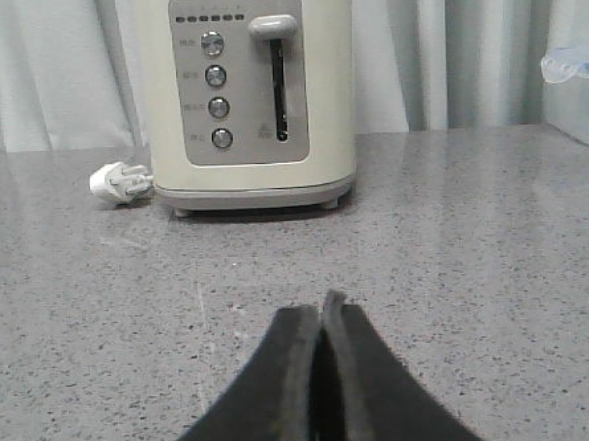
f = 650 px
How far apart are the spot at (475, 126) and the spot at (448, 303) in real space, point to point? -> 42.3cm
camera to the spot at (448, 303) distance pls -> 33.1cm
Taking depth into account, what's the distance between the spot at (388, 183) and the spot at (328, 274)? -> 16.7cm
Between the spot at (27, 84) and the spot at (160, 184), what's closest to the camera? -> the spot at (160, 184)
